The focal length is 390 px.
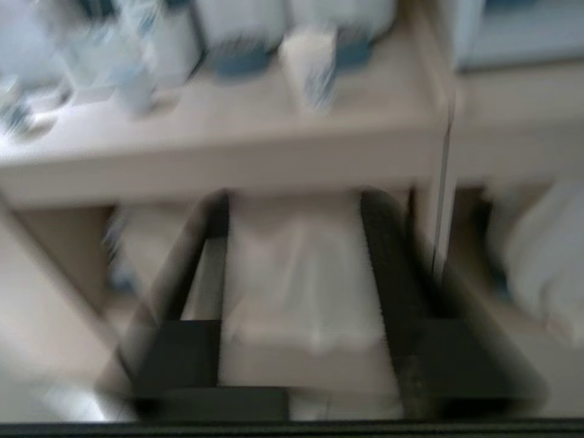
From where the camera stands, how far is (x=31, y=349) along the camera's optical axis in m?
1.169

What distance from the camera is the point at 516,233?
756mm

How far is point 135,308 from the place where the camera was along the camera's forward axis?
3.292ft

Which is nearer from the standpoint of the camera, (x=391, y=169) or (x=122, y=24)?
(x=391, y=169)

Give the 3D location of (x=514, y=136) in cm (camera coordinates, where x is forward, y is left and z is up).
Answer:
(52.0, -27.9, 10.4)

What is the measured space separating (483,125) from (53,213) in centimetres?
86.7

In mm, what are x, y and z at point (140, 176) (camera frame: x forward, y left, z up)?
(646, 251, 71)

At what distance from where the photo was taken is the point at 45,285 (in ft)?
2.947

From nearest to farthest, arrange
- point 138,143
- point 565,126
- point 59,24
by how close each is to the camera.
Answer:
point 565,126 → point 138,143 → point 59,24

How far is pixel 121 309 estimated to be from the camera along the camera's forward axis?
1.012 metres

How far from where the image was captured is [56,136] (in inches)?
27.95

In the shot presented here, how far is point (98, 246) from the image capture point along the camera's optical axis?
1.015m

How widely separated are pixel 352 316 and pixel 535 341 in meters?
0.354

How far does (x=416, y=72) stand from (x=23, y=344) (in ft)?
4.250

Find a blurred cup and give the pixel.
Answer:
[311,67]

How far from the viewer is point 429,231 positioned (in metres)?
0.654

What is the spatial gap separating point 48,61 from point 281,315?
76.8 centimetres

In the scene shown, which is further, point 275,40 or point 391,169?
point 275,40
